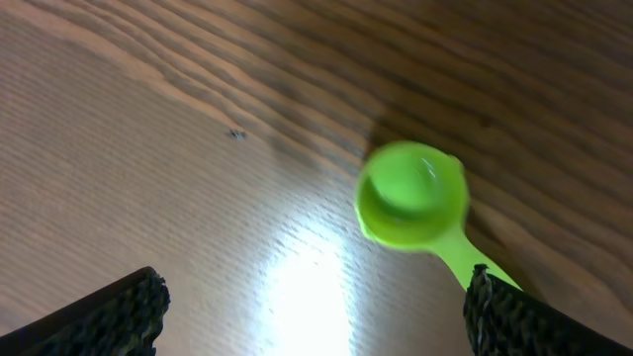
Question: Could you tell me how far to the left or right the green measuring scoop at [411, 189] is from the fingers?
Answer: Right 41 millimeters

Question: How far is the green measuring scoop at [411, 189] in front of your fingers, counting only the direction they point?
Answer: Roughly 53 millimeters

